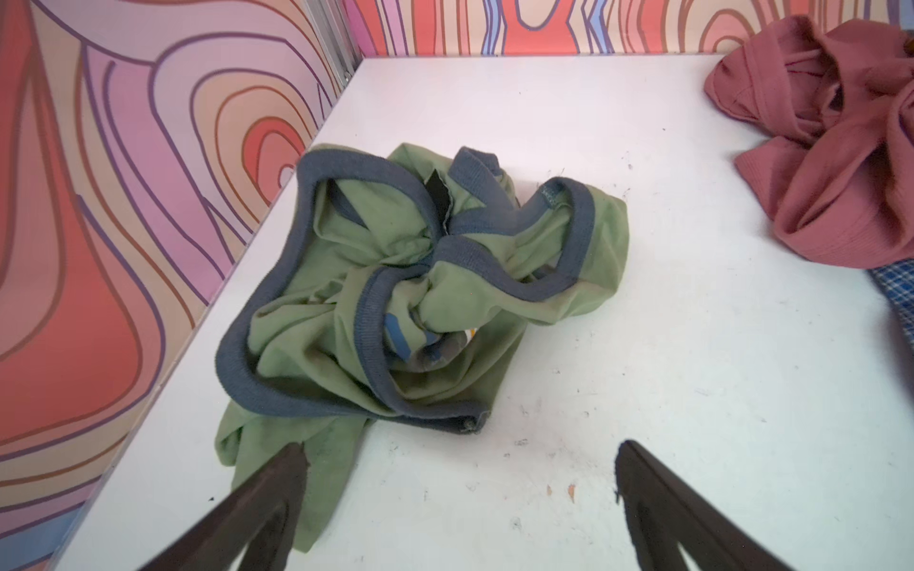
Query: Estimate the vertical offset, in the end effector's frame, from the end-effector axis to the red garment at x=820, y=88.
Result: up by 10.3 centimeters
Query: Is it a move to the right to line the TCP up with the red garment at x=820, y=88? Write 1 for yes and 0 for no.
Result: 1
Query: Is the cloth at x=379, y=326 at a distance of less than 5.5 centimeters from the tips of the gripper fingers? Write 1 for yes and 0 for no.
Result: 0
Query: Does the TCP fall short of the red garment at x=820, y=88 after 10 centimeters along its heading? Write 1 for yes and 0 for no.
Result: 1
